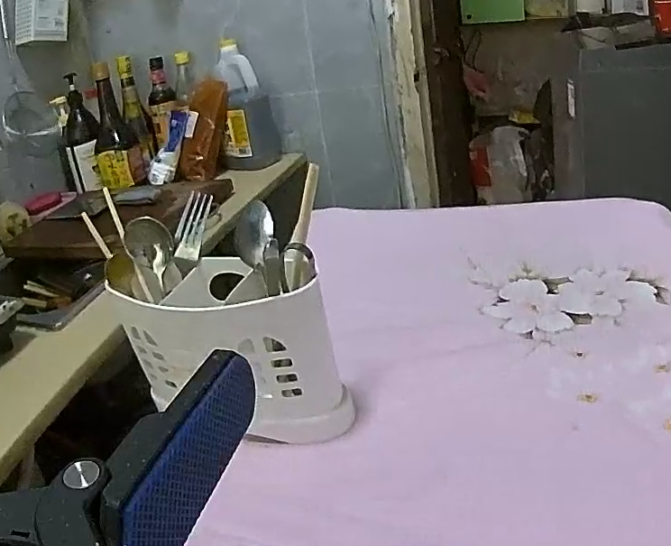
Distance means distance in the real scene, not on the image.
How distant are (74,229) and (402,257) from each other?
1.864 feet

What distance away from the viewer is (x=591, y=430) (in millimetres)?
353

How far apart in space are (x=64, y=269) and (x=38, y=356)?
28.9 centimetres

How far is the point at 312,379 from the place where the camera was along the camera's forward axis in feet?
1.31

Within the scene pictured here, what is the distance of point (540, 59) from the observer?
1.96 m

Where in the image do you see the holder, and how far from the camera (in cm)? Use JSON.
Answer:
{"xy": [220, 323], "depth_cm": 37.8}

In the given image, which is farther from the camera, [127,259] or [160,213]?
[160,213]

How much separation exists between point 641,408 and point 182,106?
103.5 cm

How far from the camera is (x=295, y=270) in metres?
0.39

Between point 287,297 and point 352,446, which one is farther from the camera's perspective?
point 352,446

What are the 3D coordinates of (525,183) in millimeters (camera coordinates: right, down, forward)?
(686, -322, 1911)

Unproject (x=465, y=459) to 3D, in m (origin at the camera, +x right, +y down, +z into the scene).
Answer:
(0.084, 0.132, 0.365)

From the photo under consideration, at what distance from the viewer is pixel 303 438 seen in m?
0.42

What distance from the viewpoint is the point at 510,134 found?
1.91 meters

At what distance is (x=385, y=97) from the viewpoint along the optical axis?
3.360 ft

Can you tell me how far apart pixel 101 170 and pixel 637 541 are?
1.07 meters

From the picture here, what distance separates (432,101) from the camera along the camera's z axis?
1.08 m

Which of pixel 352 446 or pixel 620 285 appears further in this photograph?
pixel 620 285
